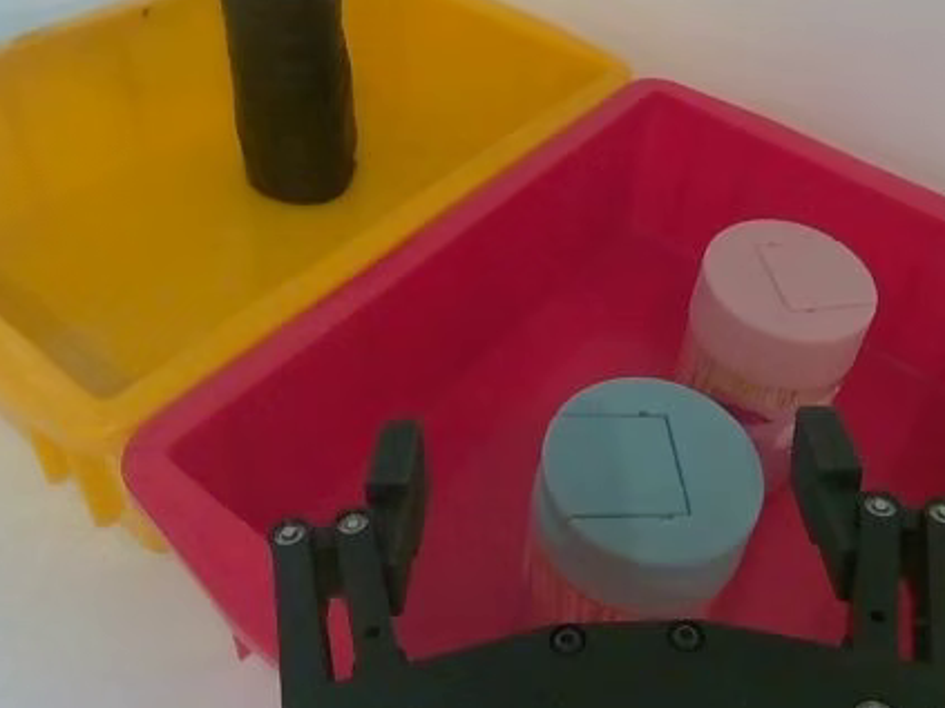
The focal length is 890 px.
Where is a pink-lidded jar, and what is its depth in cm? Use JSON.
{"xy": [783, 298], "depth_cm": 24.4}
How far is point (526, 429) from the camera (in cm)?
29.9
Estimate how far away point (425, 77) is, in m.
0.41
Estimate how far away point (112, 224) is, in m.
0.35
